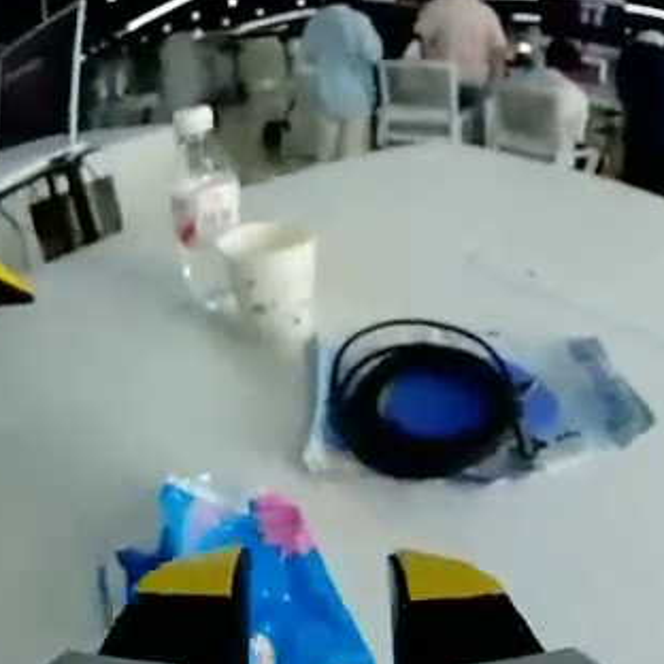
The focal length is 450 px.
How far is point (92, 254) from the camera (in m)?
0.553
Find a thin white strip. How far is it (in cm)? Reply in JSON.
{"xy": [177, 3], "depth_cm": 389.1}
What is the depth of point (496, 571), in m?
0.182
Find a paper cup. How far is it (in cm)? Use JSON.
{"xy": [269, 258], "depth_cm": 28.9}
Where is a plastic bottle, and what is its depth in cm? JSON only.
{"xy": [207, 196], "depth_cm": 32.8}
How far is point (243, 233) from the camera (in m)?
0.333
